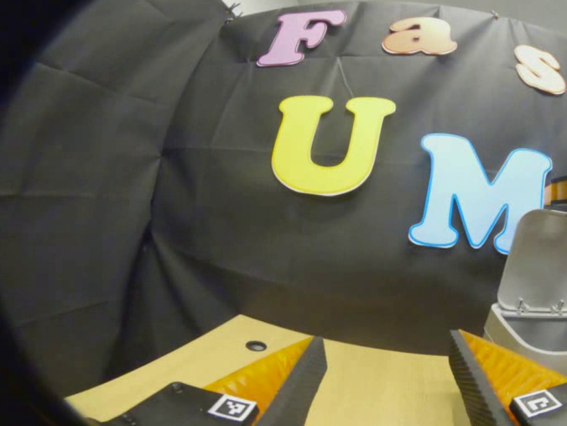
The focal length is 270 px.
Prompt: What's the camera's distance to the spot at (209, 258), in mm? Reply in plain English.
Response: Along the camera's viewing axis, the spot at (209, 258) is 821 millimeters out.

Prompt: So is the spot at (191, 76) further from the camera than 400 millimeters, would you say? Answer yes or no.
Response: Yes

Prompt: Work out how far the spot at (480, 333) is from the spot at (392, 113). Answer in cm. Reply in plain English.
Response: The Euclidean distance from the spot at (480, 333) to the spot at (392, 113) measures 71.4 centimeters.

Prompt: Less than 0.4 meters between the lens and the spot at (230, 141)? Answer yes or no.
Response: No

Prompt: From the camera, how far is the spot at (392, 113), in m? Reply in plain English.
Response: The spot at (392, 113) appears at a camera distance of 0.613 meters.

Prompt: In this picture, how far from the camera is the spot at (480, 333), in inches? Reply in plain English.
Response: The depth of the spot at (480, 333) is 19.2 inches.

